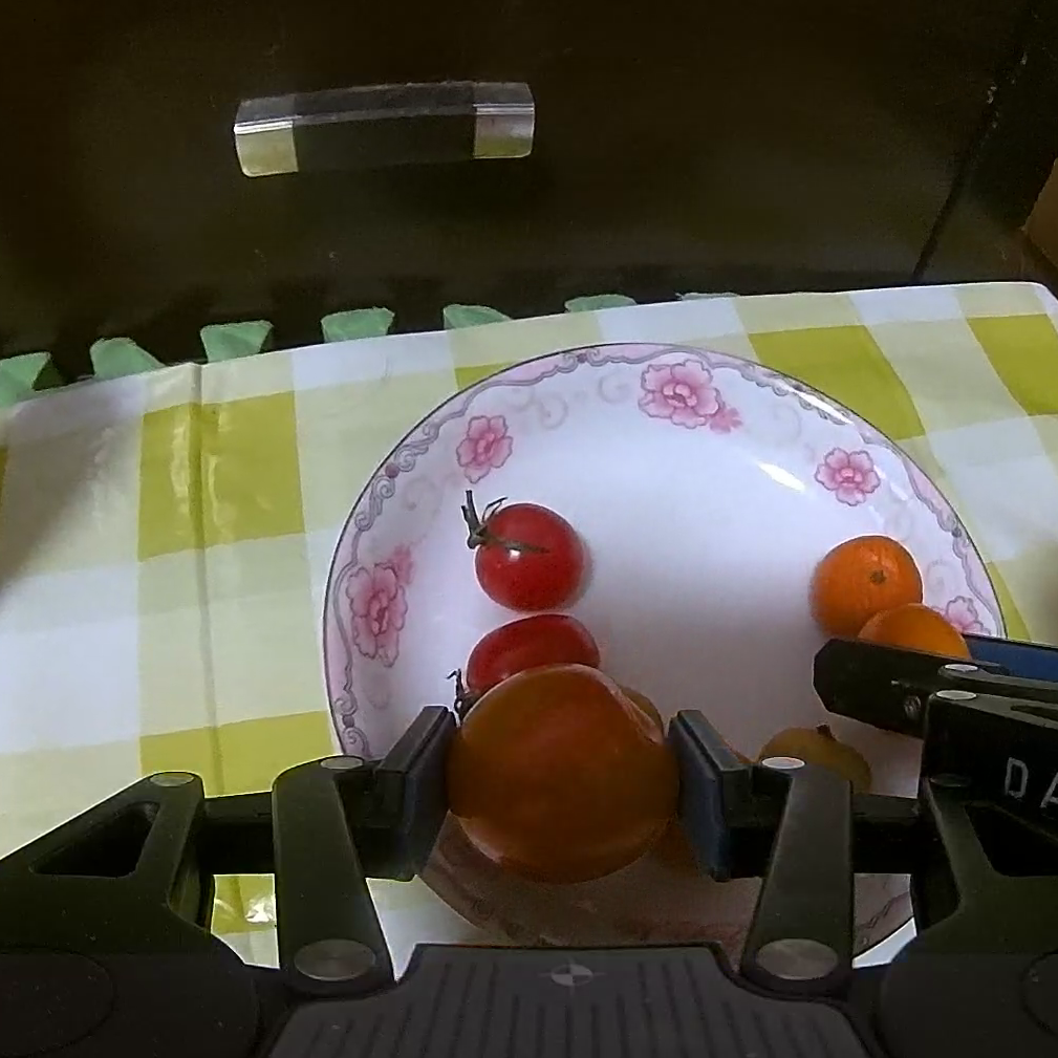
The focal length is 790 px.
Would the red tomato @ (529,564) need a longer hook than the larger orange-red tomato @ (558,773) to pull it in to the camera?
yes
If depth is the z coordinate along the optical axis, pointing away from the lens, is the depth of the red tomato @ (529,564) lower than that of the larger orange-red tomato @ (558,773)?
no
